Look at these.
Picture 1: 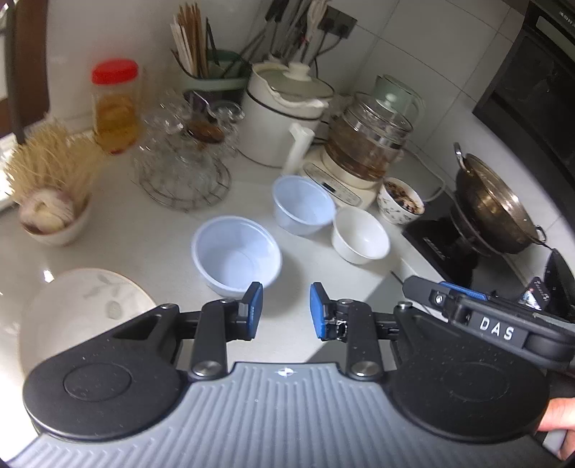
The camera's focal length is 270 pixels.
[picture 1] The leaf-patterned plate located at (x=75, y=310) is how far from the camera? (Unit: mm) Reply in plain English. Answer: The camera sees the leaf-patterned plate located at (x=75, y=310) at a depth of 235mm.
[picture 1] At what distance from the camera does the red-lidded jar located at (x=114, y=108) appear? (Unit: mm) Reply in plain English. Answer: The camera sees the red-lidded jar located at (x=114, y=108) at a depth of 383mm.
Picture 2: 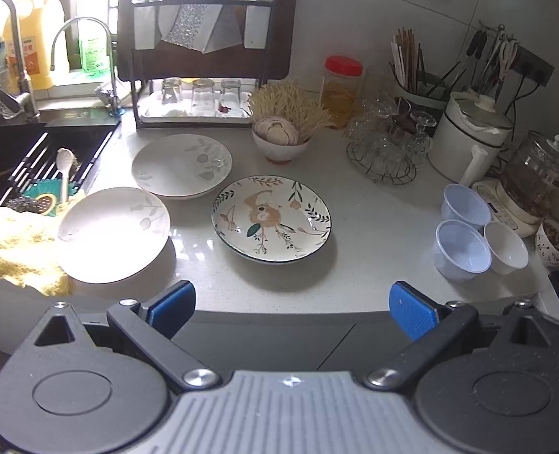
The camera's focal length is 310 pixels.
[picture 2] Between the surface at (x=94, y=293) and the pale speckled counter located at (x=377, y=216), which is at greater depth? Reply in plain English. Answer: Between the surface at (x=94, y=293) and the pale speckled counter located at (x=377, y=216), the greater distance from the camera belongs to the pale speckled counter located at (x=377, y=216).
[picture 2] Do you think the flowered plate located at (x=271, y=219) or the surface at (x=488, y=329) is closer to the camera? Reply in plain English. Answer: Comparing how far the flowered plate located at (x=271, y=219) and the surface at (x=488, y=329) are from the camera, the nearer is the surface at (x=488, y=329).
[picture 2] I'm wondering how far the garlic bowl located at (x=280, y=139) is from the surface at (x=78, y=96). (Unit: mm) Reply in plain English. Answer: The real-world distance between the surface at (x=78, y=96) and the garlic bowl located at (x=280, y=139) is approximately 656mm.
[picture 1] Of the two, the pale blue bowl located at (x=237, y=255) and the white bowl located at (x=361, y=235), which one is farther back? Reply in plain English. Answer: For the pale blue bowl located at (x=237, y=255) versus the white bowl located at (x=361, y=235), the deeper object is the white bowl.
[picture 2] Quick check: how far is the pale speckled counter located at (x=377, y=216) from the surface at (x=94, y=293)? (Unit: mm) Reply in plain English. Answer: The distance separating the pale speckled counter located at (x=377, y=216) and the surface at (x=94, y=293) is roughly 488mm.
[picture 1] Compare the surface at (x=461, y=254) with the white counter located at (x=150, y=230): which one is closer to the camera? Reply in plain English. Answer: Looking at the surface at (x=461, y=254) and the white counter located at (x=150, y=230), what sits nearer the lens is the white counter located at (x=150, y=230).
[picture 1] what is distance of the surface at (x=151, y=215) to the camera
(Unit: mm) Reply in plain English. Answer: Looking through the camera, the surface at (x=151, y=215) is about 386mm away.
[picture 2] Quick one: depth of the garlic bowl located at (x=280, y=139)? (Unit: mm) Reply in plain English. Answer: The camera's distance to the garlic bowl located at (x=280, y=139) comes out to 552mm.
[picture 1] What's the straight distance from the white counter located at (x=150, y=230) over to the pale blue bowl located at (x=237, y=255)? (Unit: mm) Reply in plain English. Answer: Between the white counter located at (x=150, y=230) and the pale blue bowl located at (x=237, y=255), the distance is 137mm.
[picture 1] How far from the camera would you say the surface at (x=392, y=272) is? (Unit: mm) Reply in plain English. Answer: The camera depth at the surface at (x=392, y=272) is 516mm.
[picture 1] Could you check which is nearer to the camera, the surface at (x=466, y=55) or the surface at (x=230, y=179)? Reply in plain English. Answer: Of the two, the surface at (x=466, y=55) and the surface at (x=230, y=179), the one nearest the camera is the surface at (x=230, y=179).
